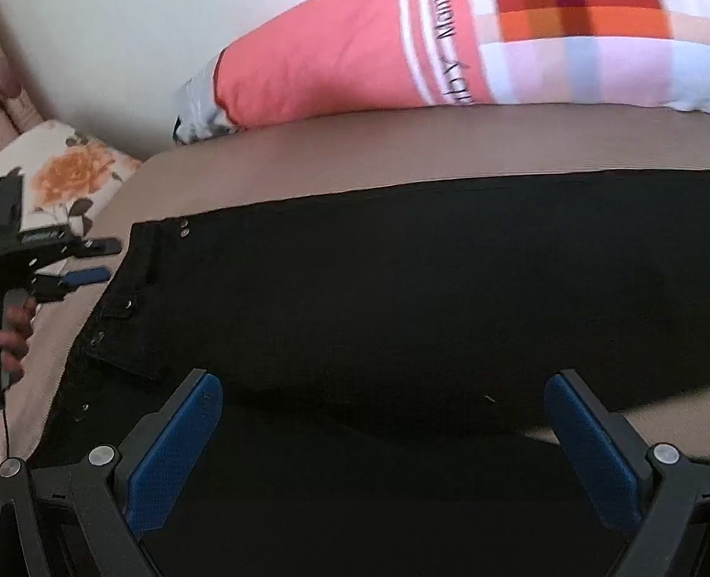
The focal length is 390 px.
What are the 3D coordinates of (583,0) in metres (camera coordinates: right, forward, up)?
(0.195, 0.218, 0.248)

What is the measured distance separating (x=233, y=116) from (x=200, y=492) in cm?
47.1

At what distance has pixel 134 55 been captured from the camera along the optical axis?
0.536 m

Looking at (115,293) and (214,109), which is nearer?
(115,293)

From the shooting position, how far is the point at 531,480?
0.508ft

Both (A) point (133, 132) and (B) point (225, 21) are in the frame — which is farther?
(A) point (133, 132)

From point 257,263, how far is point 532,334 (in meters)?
0.219

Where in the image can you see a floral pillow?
[42,187]

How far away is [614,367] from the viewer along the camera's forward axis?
166 mm

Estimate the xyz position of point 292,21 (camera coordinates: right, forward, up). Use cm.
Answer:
(-8.1, 37.9, 31.9)

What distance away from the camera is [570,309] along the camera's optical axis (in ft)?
0.633

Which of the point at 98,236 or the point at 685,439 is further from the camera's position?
the point at 98,236

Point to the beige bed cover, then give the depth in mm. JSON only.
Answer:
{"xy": [510, 143], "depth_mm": 308}

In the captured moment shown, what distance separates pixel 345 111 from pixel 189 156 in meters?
0.269

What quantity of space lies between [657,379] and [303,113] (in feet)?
1.512

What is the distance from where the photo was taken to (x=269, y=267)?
305mm

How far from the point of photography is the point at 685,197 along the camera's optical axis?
20.4cm

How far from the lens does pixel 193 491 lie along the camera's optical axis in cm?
20.7

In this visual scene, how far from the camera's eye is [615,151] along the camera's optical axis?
0.856ft
